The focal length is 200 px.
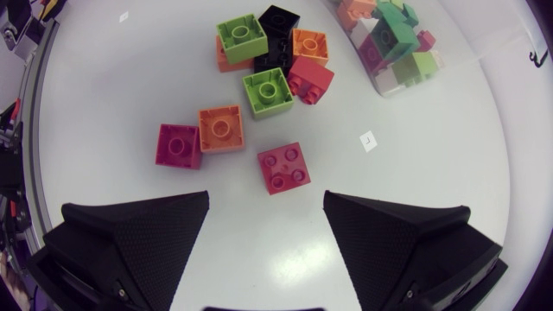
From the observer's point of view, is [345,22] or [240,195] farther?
[345,22]

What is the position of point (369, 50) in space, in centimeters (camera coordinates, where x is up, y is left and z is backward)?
(9.4, -9.9, -16.0)

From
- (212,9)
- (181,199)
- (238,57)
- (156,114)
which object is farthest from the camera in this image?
(212,9)

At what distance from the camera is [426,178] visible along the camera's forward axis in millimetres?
167

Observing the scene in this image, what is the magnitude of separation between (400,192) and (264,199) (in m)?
0.136

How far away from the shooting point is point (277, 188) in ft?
0.443

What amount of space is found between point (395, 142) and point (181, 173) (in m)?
0.203

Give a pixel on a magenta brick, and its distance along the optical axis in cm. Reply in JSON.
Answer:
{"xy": [178, 144], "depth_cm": 14.0}

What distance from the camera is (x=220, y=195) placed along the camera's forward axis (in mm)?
153

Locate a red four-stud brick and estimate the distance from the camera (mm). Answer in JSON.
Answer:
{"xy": [283, 168], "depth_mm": 140}

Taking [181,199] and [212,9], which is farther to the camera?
[212,9]

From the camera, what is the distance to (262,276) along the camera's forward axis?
0.472ft

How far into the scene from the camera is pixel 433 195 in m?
0.164

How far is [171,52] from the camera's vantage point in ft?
0.555

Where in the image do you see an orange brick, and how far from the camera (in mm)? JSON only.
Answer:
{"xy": [220, 127], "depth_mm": 146}

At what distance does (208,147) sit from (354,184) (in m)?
0.127

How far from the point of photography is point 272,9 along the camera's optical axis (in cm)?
16.0

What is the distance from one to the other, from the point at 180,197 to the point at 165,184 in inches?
3.58

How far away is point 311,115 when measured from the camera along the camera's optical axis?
167 millimetres

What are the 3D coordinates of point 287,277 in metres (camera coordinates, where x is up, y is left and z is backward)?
(-0.117, -0.016, -0.145)
